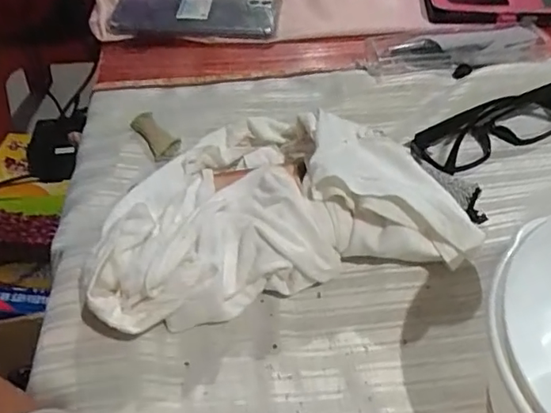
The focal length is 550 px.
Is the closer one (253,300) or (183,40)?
(253,300)

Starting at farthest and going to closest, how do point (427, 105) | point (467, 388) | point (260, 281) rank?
point (427, 105) → point (260, 281) → point (467, 388)

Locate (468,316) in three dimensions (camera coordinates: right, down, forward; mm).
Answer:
(113, 64, 322)

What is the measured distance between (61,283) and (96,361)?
0.059 metres

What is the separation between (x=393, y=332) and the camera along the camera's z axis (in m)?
0.318

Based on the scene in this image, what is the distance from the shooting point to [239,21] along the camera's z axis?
534 millimetres

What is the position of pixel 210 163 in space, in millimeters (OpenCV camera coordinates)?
(-45, -30, 382)

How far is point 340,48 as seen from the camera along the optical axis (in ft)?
1.694

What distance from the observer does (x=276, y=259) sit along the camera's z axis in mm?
309

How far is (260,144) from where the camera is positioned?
1.324ft

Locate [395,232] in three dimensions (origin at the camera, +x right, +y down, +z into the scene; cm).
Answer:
(7.0, 1.5, 32.4)

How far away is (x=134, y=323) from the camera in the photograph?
0.950 feet

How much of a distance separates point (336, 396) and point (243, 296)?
7.7 centimetres

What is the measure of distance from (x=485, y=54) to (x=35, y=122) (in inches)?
26.85

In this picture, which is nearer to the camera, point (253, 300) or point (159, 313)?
point (159, 313)

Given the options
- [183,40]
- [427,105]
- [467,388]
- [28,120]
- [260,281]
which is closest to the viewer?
[467,388]

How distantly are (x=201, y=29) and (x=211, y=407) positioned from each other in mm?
380

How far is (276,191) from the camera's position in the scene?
0.332 metres

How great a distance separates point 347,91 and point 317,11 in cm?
22.8

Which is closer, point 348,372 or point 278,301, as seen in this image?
point 348,372

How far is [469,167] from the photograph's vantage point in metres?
0.403

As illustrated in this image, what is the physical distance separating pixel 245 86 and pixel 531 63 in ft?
0.802

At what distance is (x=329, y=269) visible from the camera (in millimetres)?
321
